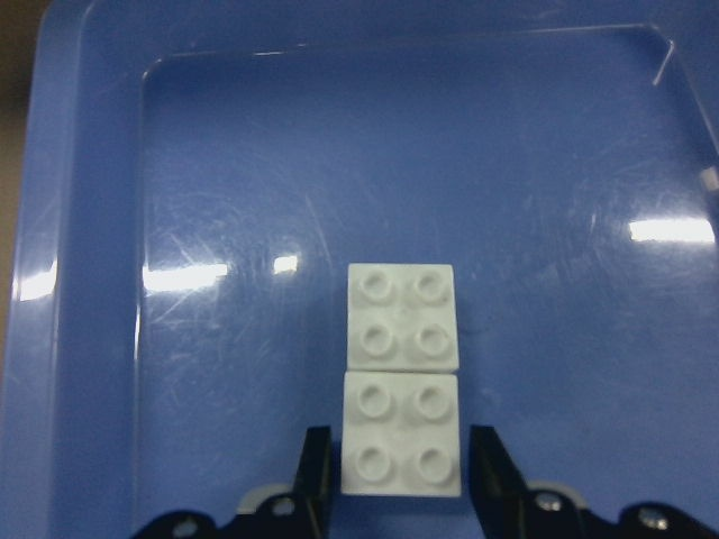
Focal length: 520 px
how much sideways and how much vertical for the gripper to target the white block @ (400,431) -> Left 0.2 cm and up 1.7 cm.
